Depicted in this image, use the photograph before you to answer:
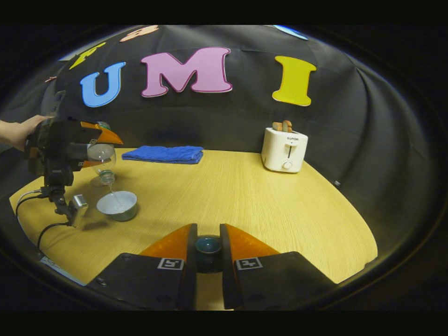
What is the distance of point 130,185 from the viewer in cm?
37.0

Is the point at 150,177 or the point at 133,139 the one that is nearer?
the point at 150,177

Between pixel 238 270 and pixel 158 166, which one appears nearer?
pixel 238 270

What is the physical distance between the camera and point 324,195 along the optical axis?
0.375m

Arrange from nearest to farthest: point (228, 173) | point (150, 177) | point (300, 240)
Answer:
point (300, 240) < point (150, 177) < point (228, 173)

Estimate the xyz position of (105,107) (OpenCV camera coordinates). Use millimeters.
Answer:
(-579, -379, 550)

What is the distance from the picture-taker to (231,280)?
0.058m

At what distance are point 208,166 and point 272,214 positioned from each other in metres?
0.302

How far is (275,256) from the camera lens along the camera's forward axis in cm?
7.4

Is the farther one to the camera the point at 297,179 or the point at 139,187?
the point at 297,179

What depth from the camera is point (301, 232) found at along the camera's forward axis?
0.241 meters

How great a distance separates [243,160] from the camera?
617 millimetres

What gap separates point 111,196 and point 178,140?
0.489 meters

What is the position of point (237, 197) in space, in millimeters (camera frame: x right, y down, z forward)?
(32, 77, 354)

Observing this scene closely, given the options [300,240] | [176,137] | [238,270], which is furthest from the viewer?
[176,137]

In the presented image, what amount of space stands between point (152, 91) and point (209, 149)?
39.3 cm

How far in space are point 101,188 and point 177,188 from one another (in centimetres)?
23.4

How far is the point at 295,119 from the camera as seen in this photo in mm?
581

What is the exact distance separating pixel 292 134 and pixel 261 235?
36.6 centimetres

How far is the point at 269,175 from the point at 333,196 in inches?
8.92

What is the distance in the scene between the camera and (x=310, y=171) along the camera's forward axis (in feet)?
1.827

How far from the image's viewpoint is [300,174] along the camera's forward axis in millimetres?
515

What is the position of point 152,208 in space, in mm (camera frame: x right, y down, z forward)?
(-149, 94, 285)
